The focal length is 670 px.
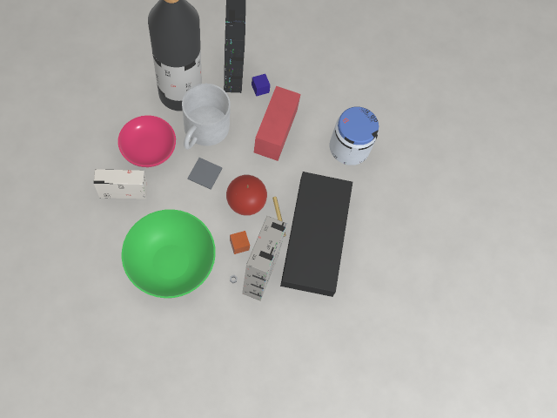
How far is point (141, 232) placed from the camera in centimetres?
120.9

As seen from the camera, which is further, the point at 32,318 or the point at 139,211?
the point at 139,211

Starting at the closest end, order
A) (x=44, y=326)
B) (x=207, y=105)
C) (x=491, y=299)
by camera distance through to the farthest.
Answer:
(x=44, y=326), (x=491, y=299), (x=207, y=105)

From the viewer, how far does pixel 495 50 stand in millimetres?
1470

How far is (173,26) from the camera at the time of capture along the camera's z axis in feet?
3.653

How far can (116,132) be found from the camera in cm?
131.5

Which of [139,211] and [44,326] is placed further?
[139,211]

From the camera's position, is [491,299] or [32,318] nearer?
[32,318]

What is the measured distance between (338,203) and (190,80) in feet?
1.188

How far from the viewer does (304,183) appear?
4.170 ft

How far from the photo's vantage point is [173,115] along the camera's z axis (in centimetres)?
134.1

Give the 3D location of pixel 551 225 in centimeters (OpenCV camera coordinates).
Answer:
(53.8, 3.3, 132.2)

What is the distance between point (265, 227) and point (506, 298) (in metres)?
0.504

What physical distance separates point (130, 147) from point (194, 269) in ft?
0.910

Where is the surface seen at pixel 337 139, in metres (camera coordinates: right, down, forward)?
(0.112, -0.132, 1.275)

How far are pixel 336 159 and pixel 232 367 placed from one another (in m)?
0.455

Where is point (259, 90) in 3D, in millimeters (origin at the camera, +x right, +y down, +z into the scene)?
(-38, -240, 1355)

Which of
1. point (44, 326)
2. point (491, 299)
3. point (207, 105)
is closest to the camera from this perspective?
point (44, 326)

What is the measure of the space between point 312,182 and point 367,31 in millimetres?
404

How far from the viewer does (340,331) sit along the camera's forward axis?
47.54 inches

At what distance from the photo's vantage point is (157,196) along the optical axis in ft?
4.178

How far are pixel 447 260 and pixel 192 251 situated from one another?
0.483 m

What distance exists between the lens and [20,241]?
1218 millimetres
